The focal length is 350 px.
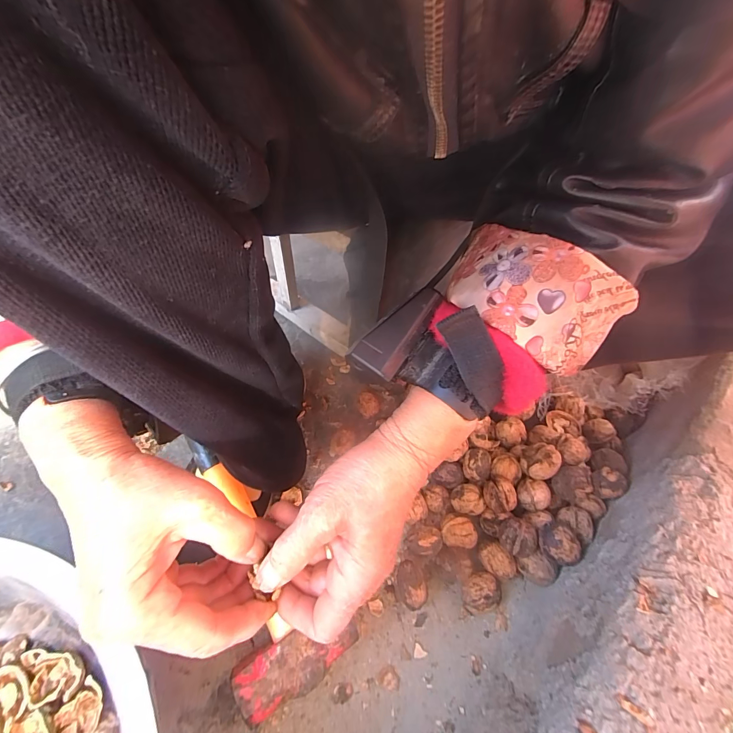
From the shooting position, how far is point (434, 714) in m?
0.270

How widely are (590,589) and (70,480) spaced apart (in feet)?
1.114

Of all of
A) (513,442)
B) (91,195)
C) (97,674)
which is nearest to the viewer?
(91,195)

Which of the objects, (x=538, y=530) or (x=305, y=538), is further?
(x=538, y=530)

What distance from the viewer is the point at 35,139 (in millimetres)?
91

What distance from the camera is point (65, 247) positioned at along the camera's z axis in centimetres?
11.3

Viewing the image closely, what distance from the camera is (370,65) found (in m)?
0.144

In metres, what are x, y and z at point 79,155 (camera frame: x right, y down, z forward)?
(-0.079, -0.058, 0.098)

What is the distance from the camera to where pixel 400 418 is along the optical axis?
20.3 centimetres

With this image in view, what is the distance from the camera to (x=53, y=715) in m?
0.232

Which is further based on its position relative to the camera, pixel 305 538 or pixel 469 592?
pixel 469 592

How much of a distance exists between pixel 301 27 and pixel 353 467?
0.184m

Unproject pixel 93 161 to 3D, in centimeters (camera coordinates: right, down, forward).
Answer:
(-7.7, -5.8, 10.0)

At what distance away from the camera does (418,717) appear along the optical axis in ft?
0.881

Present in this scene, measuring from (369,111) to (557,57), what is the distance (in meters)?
0.074

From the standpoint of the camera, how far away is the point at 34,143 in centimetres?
9.2

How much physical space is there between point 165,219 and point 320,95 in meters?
0.083

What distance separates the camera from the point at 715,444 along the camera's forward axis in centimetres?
28.4

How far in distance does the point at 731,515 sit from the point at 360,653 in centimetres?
29.0

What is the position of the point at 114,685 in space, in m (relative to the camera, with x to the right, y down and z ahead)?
(-0.137, 0.174, 0.193)

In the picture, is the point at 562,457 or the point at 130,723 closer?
the point at 130,723

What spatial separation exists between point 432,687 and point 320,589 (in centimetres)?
16.7

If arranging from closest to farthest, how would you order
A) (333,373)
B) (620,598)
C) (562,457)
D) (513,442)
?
(620,598)
(562,457)
(513,442)
(333,373)
